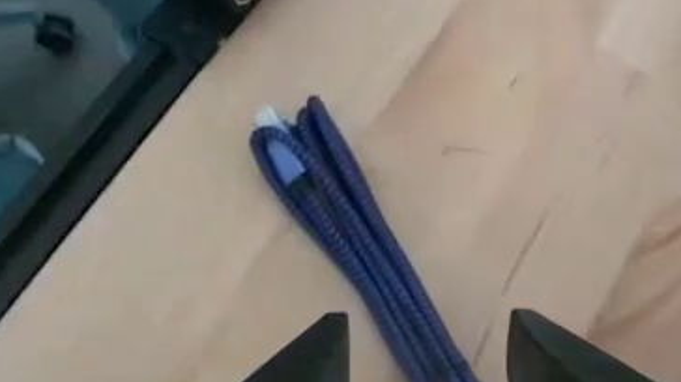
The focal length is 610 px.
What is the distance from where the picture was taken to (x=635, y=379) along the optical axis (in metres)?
0.075

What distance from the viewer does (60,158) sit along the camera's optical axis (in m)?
0.193

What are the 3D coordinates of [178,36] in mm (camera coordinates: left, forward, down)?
(52, 203, -50)

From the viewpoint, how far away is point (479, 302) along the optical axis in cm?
18.2

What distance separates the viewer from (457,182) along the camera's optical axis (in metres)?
0.193

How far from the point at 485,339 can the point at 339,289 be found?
47mm

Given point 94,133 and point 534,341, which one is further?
point 94,133

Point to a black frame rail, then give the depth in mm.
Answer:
(6,266), 183 mm

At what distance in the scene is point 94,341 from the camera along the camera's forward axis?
177 mm

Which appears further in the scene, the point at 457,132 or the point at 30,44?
the point at 30,44

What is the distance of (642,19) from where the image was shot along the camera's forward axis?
212 mm

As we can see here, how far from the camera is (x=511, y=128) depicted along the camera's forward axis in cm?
19.9

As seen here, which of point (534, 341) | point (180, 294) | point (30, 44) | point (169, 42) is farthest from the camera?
point (30, 44)

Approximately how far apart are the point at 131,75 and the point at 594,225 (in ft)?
0.512

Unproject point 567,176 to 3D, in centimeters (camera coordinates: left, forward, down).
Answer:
(-7.4, 19.5, -0.4)

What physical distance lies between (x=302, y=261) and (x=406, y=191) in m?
0.040

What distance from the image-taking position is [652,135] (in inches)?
7.85

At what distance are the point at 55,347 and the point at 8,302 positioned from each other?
19 millimetres

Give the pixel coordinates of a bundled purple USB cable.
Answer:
[380,296]
